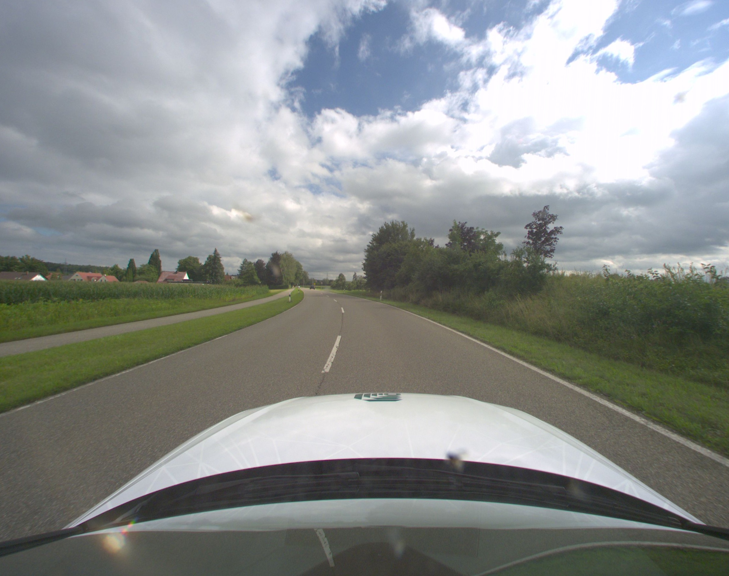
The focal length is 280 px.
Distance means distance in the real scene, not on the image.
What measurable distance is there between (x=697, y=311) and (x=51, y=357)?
14381 mm

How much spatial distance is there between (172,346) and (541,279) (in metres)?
13.6

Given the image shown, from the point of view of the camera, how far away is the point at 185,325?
12.4 metres

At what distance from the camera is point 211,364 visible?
603cm

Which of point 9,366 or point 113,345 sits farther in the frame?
point 113,345

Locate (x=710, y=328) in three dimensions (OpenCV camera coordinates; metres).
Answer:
(7.01, 0.81, 5.53)

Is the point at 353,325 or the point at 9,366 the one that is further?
the point at 353,325

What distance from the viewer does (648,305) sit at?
617 cm

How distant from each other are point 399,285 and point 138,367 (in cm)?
2846

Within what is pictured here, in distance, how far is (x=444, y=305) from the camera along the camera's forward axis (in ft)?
53.8

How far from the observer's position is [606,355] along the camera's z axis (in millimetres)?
6220

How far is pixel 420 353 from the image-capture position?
643 cm

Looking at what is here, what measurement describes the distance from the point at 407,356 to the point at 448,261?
14.5 m

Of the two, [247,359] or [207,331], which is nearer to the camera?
[247,359]

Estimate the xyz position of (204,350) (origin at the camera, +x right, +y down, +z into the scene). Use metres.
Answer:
(-4.06, 1.56, 7.42)

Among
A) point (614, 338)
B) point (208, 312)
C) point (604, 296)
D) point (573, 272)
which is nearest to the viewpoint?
point (614, 338)

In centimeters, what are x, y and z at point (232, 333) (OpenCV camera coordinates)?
(-459, 158, 1018)

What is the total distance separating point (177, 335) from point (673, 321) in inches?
539

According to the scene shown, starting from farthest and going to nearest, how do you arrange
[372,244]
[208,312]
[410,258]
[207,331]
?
[372,244]
[410,258]
[208,312]
[207,331]

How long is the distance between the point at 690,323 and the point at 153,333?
589 inches

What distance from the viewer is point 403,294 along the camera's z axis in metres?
26.3

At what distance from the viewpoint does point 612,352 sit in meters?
6.13

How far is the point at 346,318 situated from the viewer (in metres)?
13.9
